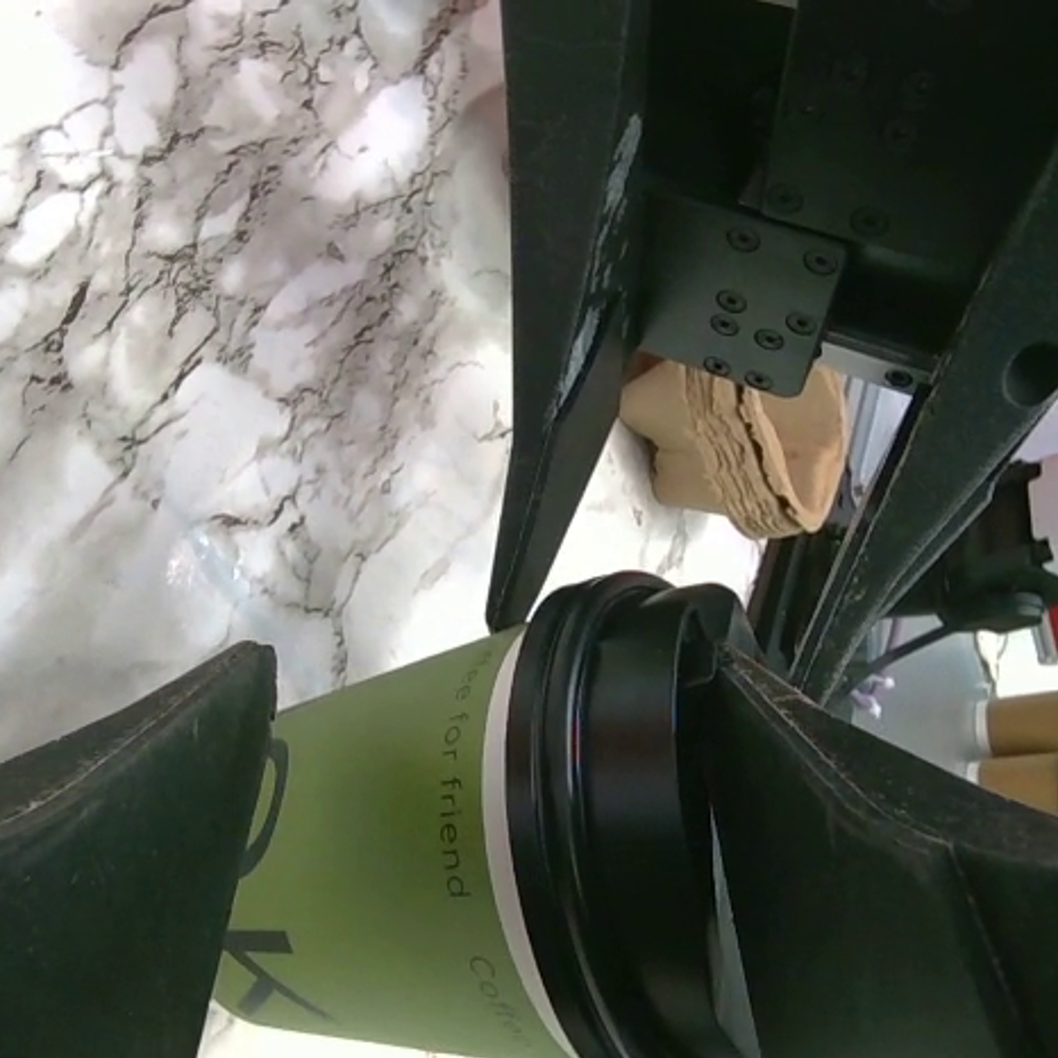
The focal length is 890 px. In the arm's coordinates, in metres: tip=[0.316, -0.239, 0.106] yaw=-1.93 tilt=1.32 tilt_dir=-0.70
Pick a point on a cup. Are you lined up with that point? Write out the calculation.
Cup: at (475, 811)
Going straight down, the gripper lands at: (481, 667)
Gap right in the picture ≈ -0.010 m
Gap up in the picture ≈ -0.023 m
Picture right, in the arm's axes = (cos(yaw), sin(yaw)) = (cos(-1.93), sin(-1.93)) = (-0.352, -0.936)
Picture up, in the arm's axes = (-sin(yaw), cos(yaw)) = (0.936, -0.352)
Move = gap right × picture right + gap up × picture up = -0.010 × (-0.352, -0.936) + (-0.023) × (0.936, -0.352) = (-0.018, 0.017) m
Goal = tip + move = (0.316, -0.239) + (-0.018, 0.017) = (0.298, -0.222) m
Length of the move = √((-0.018)² + 0.017²) = 0.025 m
Lined up (within 0.02 m)? 0.025 ≥ 0.02, so no
